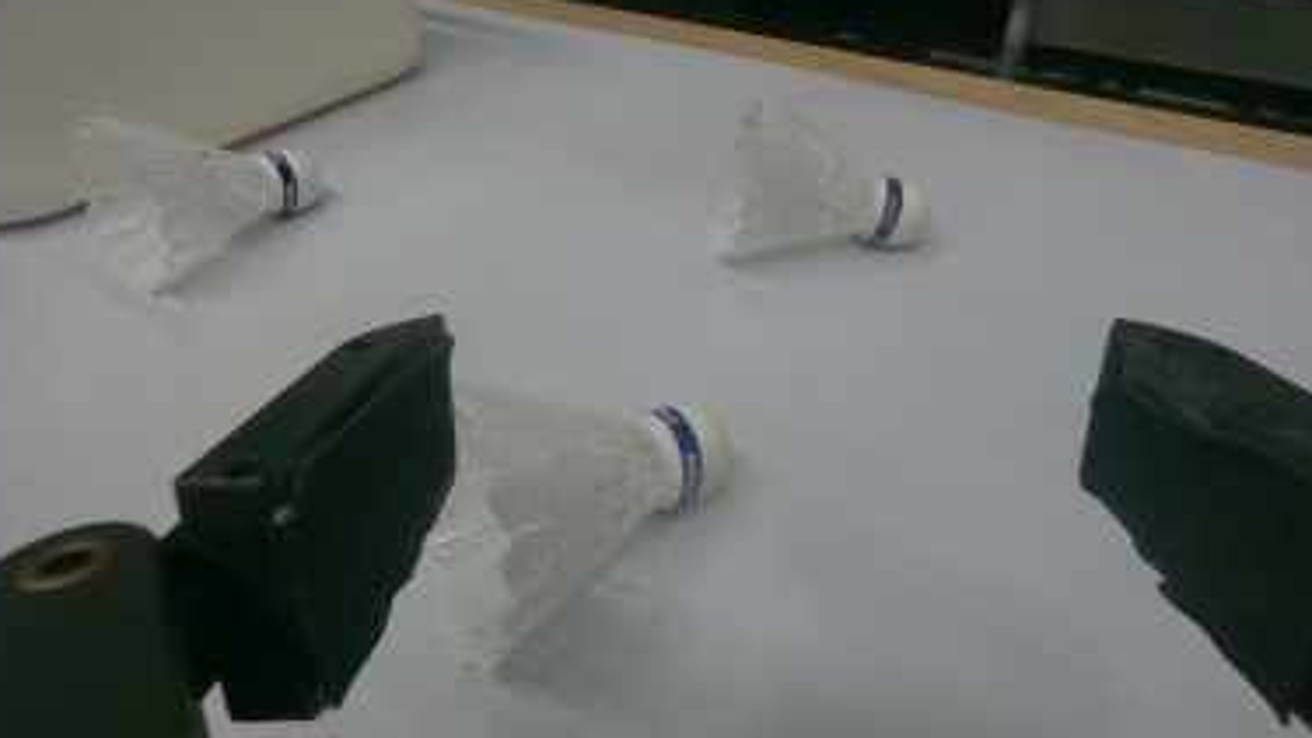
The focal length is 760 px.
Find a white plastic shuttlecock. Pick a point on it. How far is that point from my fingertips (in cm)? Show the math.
Where the fingertips would meet: pixel (751, 361), depth: about 11.2 cm
White plastic shuttlecock: pixel (180, 194), depth: about 26.8 cm
Ahead = object depth - fingertip depth = 26.8 - 11.2 = 15.6 cm
Right of the fingertips: about -19.0 cm
Down from the fingertips: about -5.0 cm
Total distance = sqrt(ahead^2 + right^2 + down^2) = sqrt(15.6^2 + (-19.0)^2 + (-5.0)^2) = 25.1 cm
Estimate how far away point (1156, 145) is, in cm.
37.3
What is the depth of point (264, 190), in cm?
30.5
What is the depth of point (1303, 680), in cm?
6.3
